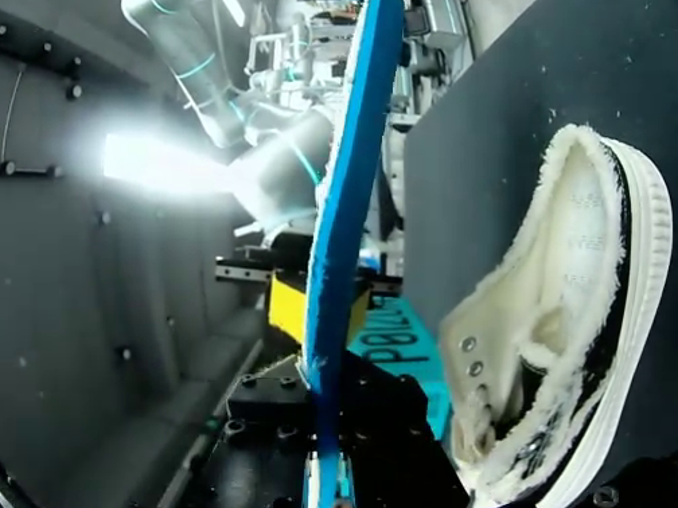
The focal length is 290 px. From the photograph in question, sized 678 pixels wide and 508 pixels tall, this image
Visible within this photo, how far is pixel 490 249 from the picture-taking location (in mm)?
275

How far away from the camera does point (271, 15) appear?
12.617ft

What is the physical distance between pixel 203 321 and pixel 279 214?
4.382 metres

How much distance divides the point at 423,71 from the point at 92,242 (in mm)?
3305

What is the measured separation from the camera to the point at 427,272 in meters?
0.522

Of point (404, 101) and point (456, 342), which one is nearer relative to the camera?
point (456, 342)

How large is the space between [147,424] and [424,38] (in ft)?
14.923

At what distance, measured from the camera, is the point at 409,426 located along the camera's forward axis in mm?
72

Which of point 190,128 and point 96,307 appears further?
point 190,128

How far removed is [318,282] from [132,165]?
2180 millimetres

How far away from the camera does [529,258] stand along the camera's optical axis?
13.1 cm

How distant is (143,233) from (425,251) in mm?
3253

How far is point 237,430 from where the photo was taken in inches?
2.72

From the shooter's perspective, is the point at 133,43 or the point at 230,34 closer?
the point at 133,43

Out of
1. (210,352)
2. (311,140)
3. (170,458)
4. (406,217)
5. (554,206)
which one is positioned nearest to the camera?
(554,206)

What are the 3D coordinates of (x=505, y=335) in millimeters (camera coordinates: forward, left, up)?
(136, -94, -46)

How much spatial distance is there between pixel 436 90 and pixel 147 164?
236.8 cm

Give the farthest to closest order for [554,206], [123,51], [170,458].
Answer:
[170,458] → [123,51] → [554,206]

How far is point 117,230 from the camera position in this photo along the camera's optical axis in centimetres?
229.5

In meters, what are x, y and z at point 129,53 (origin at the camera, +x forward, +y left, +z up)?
(1.690, 2.045, 2.005)

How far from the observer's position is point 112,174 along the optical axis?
140.0 cm

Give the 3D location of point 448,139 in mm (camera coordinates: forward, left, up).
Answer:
(377, -164, 170)

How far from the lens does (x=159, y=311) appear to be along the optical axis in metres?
3.003
